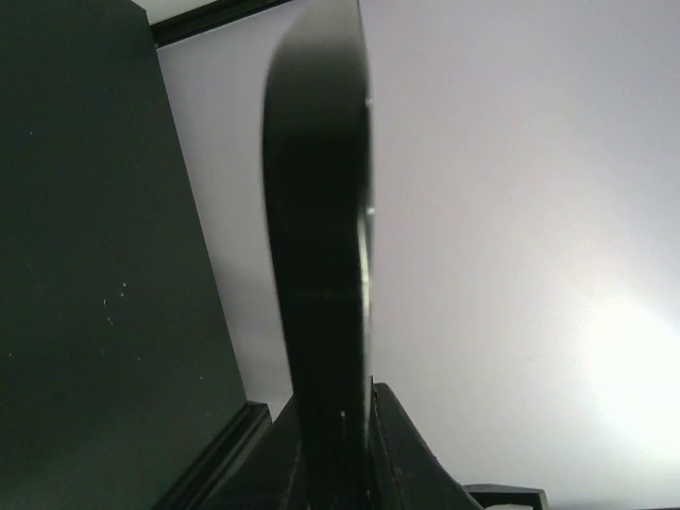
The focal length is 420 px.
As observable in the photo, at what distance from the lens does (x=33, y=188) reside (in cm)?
42.8

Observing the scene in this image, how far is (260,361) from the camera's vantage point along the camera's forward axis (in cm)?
78.0

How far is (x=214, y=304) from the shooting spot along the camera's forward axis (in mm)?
725

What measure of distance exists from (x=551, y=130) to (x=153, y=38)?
702mm

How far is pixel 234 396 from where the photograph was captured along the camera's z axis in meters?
0.728

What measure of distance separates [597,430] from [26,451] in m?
0.817

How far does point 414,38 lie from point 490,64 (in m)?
0.128

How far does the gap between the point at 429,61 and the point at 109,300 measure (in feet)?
1.940

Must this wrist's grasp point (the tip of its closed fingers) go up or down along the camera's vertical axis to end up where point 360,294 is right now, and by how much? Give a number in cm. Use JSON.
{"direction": "up", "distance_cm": 2.9}

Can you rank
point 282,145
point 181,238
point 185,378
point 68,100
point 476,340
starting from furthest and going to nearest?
point 476,340 → point 181,238 → point 185,378 → point 68,100 → point 282,145

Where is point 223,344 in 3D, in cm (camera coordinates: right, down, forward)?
(-20.6, 15.2, 73.0)

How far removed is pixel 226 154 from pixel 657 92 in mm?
700

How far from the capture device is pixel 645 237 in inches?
25.94

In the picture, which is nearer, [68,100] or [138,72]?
[68,100]

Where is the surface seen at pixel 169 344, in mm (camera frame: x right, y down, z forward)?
(-244, 123, 588)

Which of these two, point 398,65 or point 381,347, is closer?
point 398,65

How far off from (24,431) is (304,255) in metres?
0.461

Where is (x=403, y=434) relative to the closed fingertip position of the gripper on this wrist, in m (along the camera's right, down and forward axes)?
(0.009, -0.005, -0.030)

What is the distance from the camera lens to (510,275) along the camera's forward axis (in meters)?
0.704

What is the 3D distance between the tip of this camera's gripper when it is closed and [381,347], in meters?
0.681

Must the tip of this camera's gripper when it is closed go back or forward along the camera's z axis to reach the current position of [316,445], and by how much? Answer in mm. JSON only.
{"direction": "back", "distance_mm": 38}

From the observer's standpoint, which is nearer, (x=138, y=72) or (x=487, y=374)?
(x=138, y=72)

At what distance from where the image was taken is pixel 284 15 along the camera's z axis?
2.332 feet

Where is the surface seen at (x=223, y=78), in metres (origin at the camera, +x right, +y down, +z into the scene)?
(-0.209, -0.320, 0.737)

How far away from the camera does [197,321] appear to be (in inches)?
26.19

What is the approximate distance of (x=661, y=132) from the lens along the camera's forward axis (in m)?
0.634

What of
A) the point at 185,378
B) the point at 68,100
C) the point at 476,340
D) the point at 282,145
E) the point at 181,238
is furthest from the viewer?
the point at 476,340
